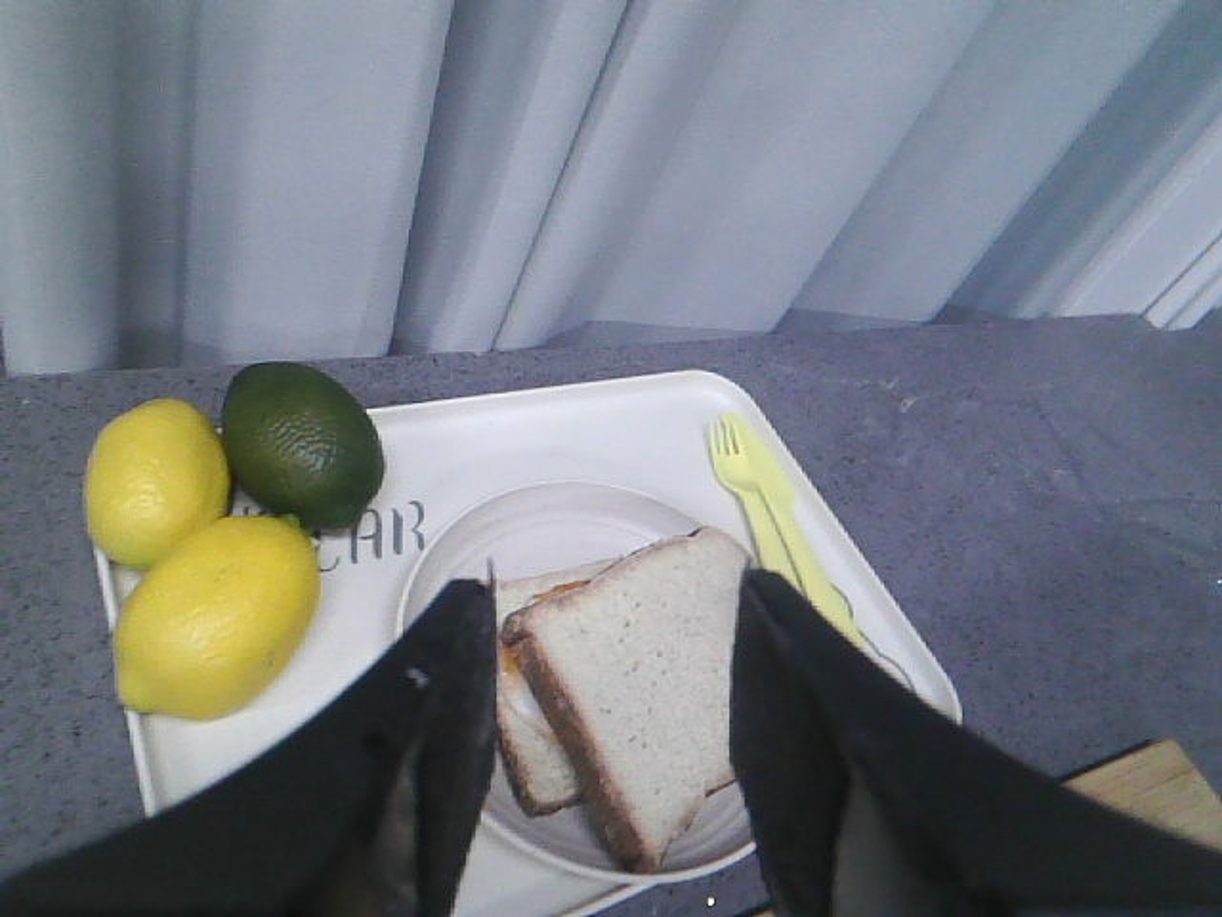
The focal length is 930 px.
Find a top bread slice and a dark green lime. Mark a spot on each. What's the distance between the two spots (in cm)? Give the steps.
Top bread slice: at (650, 681), depth ≈ 39.3 cm
Dark green lime: at (302, 442), depth ≈ 40.7 cm
Offset across the image ≈ 18.0 cm
Depth offset = 40.7 - 39.3 = 1.4 cm
Total distance = √(offset across the image² + depth offset²) = √(18.0² + 1.4²) = 18.1 cm
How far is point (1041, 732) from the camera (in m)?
0.52
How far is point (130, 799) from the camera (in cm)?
34.8
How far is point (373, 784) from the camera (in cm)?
7.0
